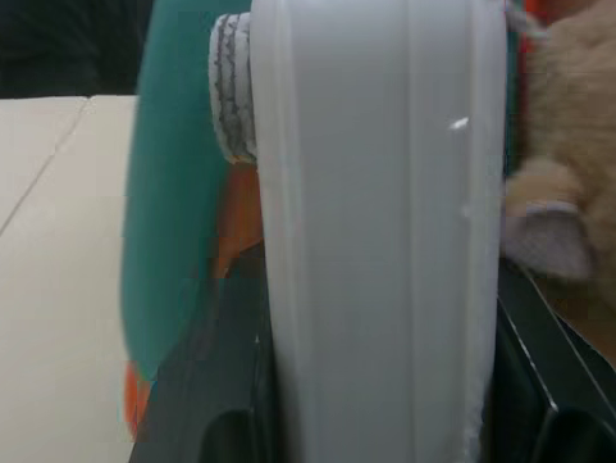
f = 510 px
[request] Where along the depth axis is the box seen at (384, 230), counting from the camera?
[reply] 60 mm.
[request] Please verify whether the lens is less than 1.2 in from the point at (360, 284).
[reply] Nope.
